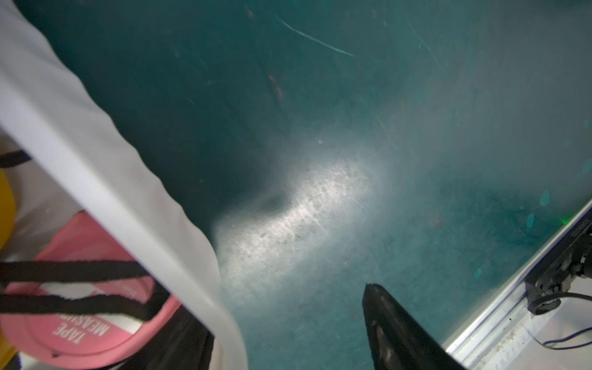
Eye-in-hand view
| estimated depth of the pink tape measure seen at [89, 332] | 8.6 centimeters |
| range offset pixel [306, 359] behind pixel [378, 36] | 3.9 centimeters |
| pixel [386, 256] depth value | 16.8 centimeters |
| further back: pixel [226, 25] or pixel [310, 266] | pixel [310, 266] |
| distance camera to pixel [252, 196] | 12.1 centimeters |
| depth to pixel [156, 163] | 10.1 centimeters |
| real distance the pink tape measure seen at [89, 332] to pixel [310, 266] | 11.4 centimeters |
| distance between pixel [252, 196] and pixel [306, 359] | 13.6 centimeters |
